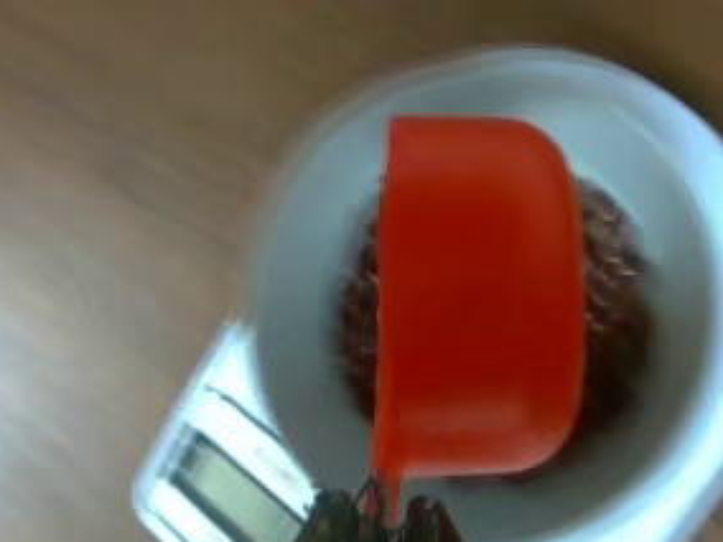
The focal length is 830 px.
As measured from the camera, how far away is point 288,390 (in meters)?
0.22

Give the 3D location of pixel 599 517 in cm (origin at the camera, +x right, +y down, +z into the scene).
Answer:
(5.4, 5.5, 18.6)

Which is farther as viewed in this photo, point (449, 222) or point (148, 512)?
point (148, 512)

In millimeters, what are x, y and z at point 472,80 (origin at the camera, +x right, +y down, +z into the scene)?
(28, -49, 207)

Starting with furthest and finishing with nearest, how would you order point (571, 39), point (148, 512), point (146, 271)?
1. point (146, 271)
2. point (148, 512)
3. point (571, 39)

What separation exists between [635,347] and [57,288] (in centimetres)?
23.6

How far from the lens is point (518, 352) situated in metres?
0.10

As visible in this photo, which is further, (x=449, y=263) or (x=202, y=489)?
(x=202, y=489)

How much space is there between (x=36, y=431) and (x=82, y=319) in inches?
1.97

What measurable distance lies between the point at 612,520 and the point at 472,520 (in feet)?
0.12

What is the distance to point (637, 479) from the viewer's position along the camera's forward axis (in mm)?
187

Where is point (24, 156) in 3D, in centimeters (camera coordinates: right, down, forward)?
(-14.5, -5.0, 35.9)

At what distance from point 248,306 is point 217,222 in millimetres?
111

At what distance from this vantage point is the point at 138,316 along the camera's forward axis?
0.33 meters

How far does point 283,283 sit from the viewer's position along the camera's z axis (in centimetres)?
22.8

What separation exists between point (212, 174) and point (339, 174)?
111 mm

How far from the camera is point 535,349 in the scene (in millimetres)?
97

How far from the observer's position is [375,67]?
0.30 meters

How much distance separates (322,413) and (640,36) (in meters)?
0.17

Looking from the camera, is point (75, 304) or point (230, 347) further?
point (75, 304)

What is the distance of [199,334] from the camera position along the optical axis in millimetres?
323

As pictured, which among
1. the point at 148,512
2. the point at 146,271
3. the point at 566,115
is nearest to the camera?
the point at 566,115

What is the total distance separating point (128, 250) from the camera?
1.106ft
